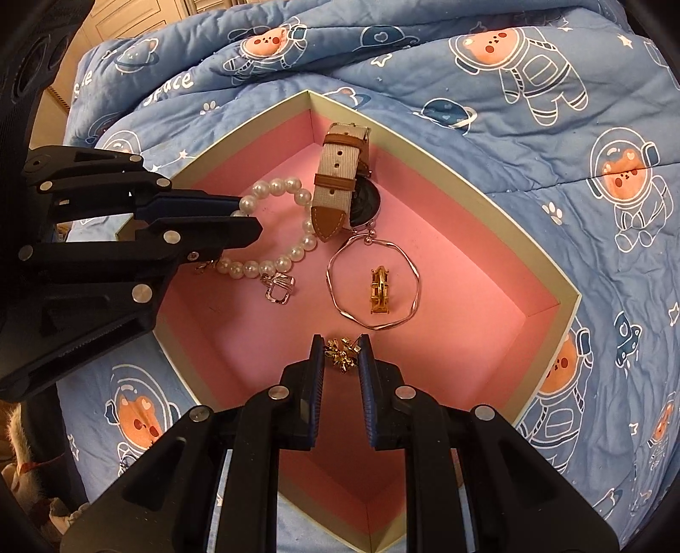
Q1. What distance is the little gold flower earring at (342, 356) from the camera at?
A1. Roughly 126 mm

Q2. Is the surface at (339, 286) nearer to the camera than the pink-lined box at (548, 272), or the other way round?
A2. The pink-lined box at (548, 272)

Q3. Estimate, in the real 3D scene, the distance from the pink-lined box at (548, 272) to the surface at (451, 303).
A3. Roughly 58 mm

